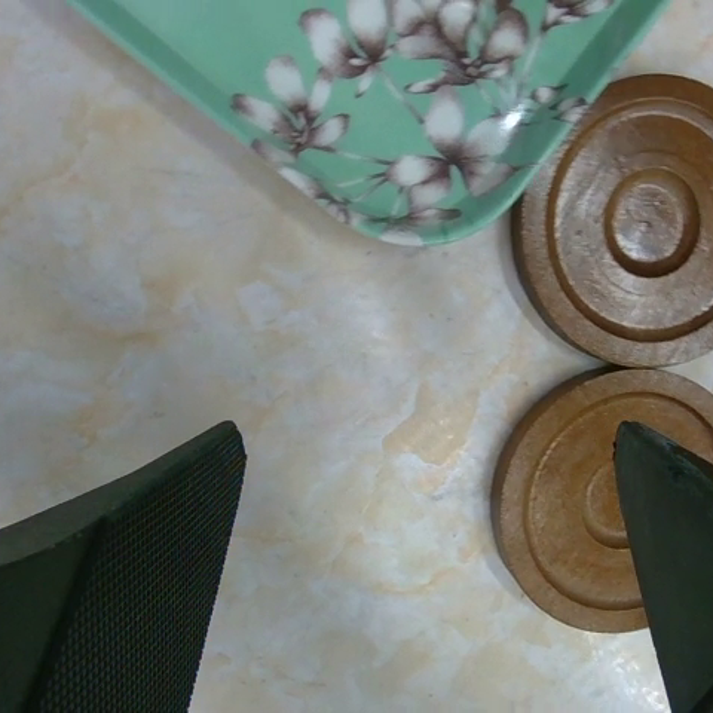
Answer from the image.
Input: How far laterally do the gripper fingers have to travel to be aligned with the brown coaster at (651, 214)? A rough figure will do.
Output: 9 cm right.
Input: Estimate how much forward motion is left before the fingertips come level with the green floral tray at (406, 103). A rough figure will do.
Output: 13 cm.
